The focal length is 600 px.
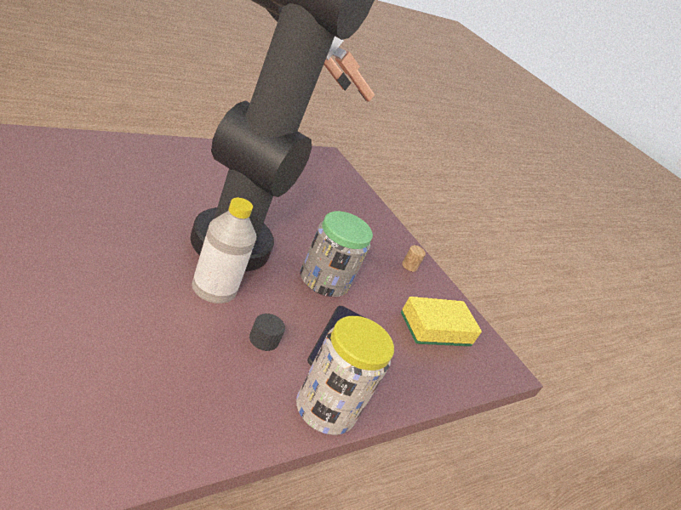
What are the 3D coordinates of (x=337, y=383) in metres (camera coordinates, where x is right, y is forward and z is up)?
(-0.003, 0.702, -0.151)

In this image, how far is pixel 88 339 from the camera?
73.7 centimetres

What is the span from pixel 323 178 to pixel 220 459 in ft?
2.417

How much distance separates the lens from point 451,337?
0.976 meters

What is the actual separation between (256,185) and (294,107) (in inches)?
5.10

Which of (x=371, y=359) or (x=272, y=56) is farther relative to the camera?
(x=272, y=56)

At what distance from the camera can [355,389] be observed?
0.703 meters

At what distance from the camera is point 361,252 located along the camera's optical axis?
929mm

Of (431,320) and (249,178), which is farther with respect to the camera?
(431,320)

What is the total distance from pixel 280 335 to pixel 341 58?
0.474 metres

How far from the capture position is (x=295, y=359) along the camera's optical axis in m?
0.840

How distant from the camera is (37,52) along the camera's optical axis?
2551 millimetres

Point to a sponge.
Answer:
(440,322)

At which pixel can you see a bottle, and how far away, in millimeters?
(225, 253), 816 millimeters

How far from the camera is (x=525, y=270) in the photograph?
2.617m

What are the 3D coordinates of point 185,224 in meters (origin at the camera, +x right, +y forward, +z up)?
(-0.255, 0.987, 0.050)

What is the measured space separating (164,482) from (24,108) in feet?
6.523

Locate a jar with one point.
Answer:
(345,375)

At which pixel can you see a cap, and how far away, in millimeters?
(266,331), 816 millimeters

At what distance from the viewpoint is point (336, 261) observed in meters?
0.926
